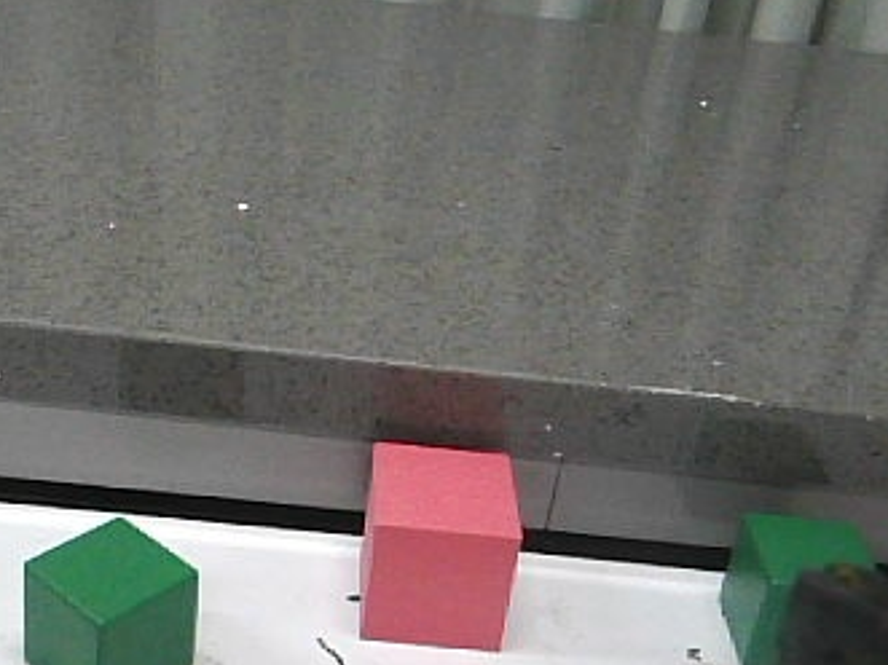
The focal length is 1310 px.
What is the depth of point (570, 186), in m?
0.77
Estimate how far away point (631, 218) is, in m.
0.74
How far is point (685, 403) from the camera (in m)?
0.57
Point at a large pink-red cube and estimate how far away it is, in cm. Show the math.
Location: (441, 551)
Endpoints: (431, 645), (450, 450)
Size in pixels = sqrt((450 - 431)^2 + (645 - 450)^2) = 196 px
True size ≈ 8.1 cm
Depth = focal length * true size / size in pixels = 1310 * 8.1 / 196 = 54.1 cm
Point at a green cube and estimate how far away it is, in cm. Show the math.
Location: (111, 599)
Endpoints: (30, 664), (190, 566)
Size in pixels = sqrt((190 - 30)^2 + (664 - 566)^2) = 188 px
True size ≈ 7.3 cm
Depth = focal length * true size / size in pixels = 1310 * 7.3 / 188 = 50.9 cm
